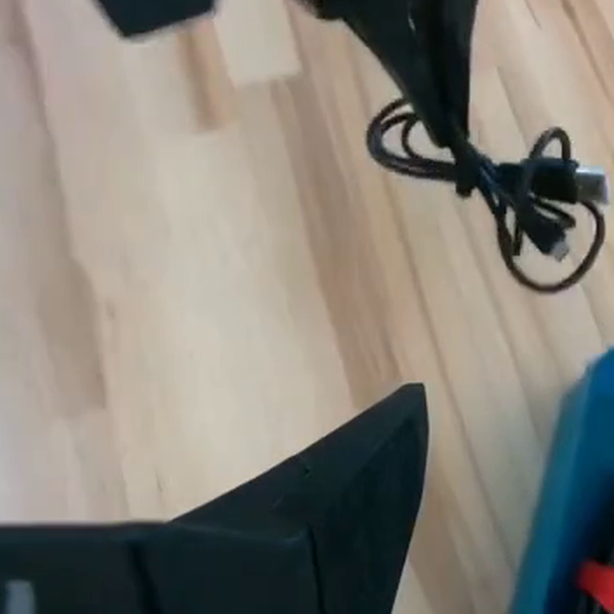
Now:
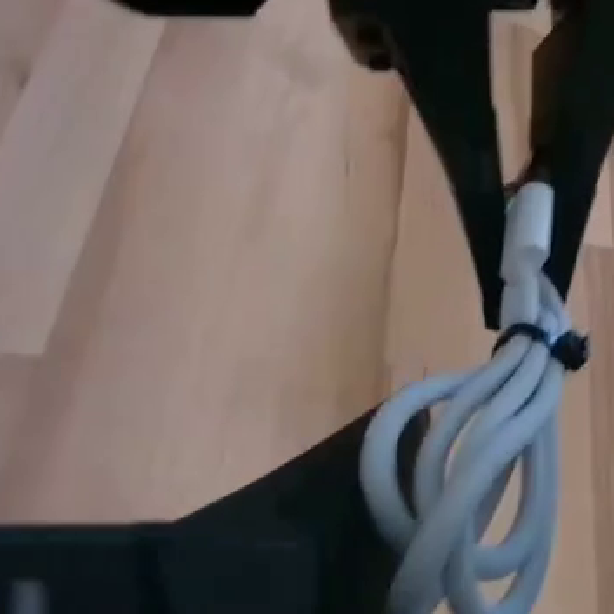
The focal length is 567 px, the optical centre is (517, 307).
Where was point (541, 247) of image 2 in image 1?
moved
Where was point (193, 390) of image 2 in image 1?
out of view
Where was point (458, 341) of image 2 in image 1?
[146, 227]
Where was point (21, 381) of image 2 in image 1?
out of view
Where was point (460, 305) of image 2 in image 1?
[139, 191]
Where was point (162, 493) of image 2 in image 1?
out of view
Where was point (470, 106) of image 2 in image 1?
moved
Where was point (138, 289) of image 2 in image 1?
out of view
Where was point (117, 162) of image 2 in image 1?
out of view
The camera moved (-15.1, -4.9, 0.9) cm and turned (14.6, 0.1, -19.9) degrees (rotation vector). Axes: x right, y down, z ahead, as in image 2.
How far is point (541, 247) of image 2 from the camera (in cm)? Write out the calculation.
In image 1: it moved, so can't triangulate
Estimated depth ≈ 11.4 cm
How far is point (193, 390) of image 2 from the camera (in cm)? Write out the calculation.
In image 1: out of view, so can't triangulate
Estimated depth ≈ 24.1 cm
